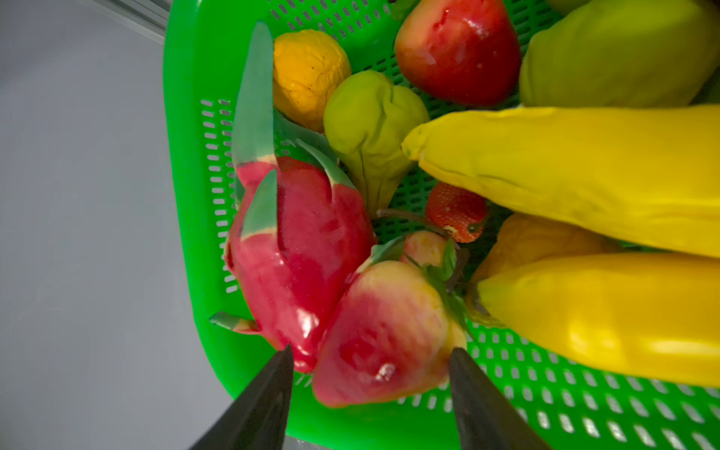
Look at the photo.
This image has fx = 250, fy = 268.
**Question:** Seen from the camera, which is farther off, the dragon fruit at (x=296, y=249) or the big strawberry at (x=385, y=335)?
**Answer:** Farther: the dragon fruit

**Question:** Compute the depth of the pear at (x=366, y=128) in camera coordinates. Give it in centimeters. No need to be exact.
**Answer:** Roughly 14 cm from the viewpoint.

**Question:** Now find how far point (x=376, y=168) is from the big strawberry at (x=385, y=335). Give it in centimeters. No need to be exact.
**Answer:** The distance is about 9 cm.

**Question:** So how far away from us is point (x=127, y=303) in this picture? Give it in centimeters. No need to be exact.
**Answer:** Roughly 24 cm from the viewpoint.

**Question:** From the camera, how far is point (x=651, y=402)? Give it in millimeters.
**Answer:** Estimated at 94 mm.

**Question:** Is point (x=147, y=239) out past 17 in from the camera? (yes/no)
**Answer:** No.

